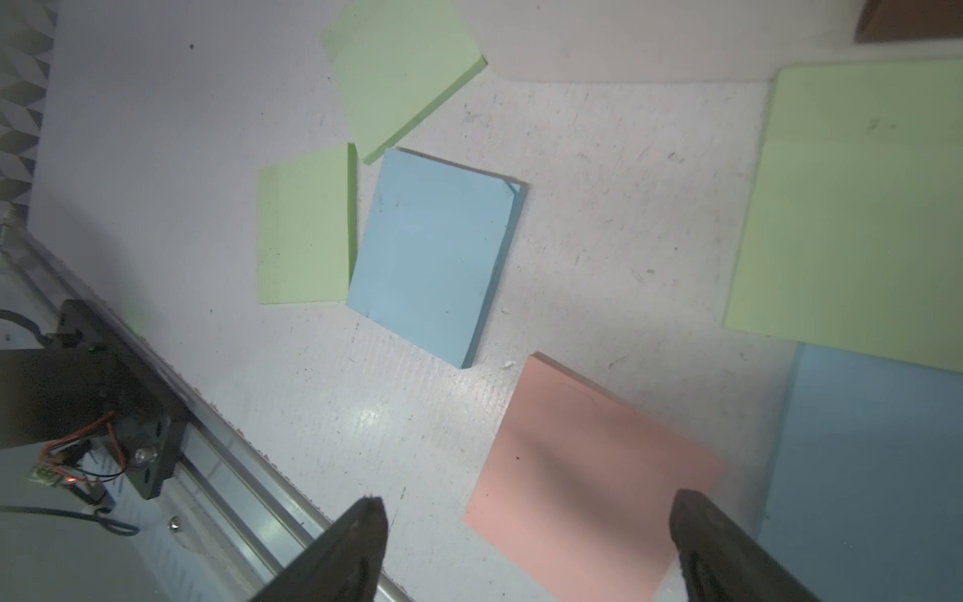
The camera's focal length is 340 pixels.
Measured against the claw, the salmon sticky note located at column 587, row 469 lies right.
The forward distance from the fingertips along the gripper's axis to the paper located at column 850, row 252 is 3.4 cm.
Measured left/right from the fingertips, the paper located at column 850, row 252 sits 9.8 cm right.
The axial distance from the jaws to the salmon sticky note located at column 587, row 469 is 2.7 cm.
